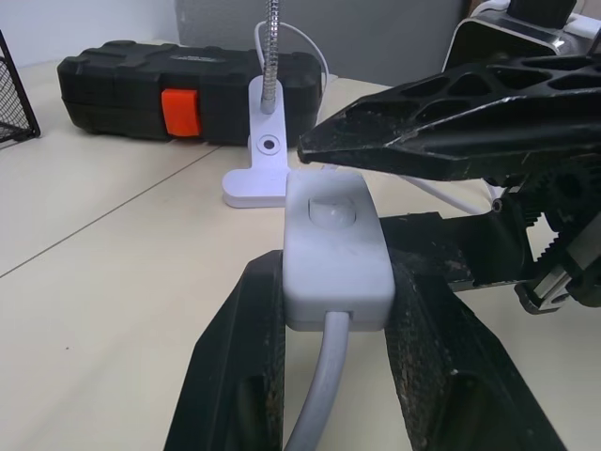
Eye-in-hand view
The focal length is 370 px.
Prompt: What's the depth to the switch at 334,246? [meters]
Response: 0.083 meters or so.

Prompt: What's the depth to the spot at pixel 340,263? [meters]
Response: 0.079 meters or so.

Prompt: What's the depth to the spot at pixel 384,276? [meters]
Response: 0.077 meters or so.

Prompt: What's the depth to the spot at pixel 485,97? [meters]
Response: 0.072 meters or so.

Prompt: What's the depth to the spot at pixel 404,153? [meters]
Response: 0.076 meters or so.

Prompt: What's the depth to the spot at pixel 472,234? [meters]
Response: 0.124 meters or so.

